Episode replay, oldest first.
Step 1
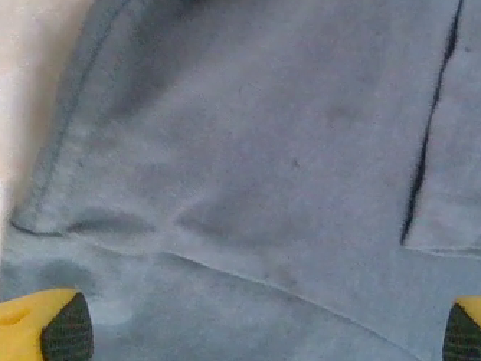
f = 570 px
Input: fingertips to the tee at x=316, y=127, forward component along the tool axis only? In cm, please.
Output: 10.6 cm.
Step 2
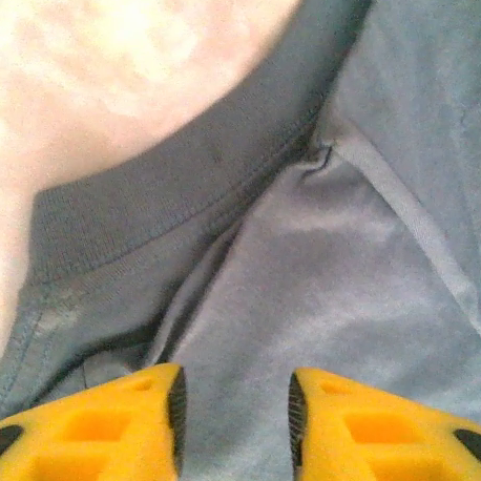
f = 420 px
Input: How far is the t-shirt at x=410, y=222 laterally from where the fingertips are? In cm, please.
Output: 6.0 cm to the right.
